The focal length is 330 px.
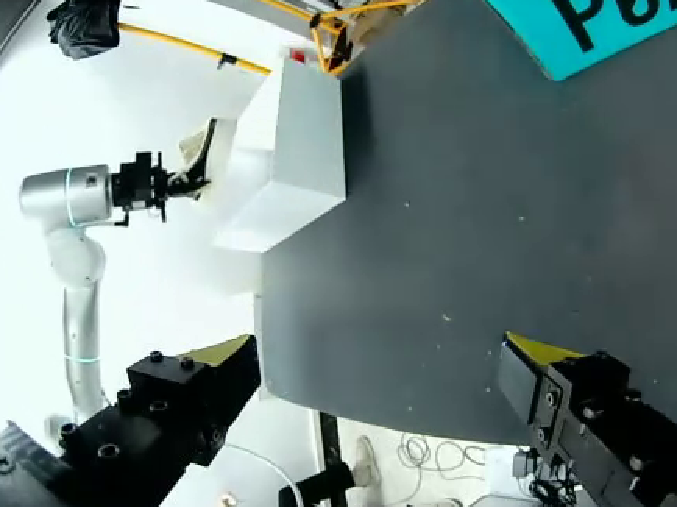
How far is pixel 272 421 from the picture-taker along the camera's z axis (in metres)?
1.568

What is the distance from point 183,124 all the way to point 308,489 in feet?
6.564

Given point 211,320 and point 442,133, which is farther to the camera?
point 211,320

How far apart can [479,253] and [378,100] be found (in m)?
0.335

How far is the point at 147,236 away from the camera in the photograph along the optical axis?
142.9 centimetres

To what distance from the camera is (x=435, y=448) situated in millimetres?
1188

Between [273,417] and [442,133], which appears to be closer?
[442,133]

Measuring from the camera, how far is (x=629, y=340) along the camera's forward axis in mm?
190

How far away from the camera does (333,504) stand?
1.515 metres

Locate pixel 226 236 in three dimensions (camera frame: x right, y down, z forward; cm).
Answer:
(-25.2, -3.5, 71.4)

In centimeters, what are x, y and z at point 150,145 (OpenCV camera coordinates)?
(-103.8, -54.7, 150.9)

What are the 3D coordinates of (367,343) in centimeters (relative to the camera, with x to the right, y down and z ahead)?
(4.0, 13.5, 47.8)

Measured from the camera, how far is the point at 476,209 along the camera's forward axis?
345 millimetres

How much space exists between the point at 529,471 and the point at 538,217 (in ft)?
2.986

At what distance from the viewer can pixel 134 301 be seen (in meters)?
1.331

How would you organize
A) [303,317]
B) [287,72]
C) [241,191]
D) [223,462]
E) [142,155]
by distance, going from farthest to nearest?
1. [223,462]
2. [241,191]
3. [303,317]
4. [287,72]
5. [142,155]

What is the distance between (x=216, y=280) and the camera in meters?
1.589

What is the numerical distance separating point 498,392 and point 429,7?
0.590 meters

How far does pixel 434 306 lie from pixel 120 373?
4.878 ft

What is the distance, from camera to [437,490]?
113.3 centimetres

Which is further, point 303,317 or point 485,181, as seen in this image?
point 303,317

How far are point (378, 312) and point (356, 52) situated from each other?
2.138 m

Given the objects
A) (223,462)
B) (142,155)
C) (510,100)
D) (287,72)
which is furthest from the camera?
(223,462)
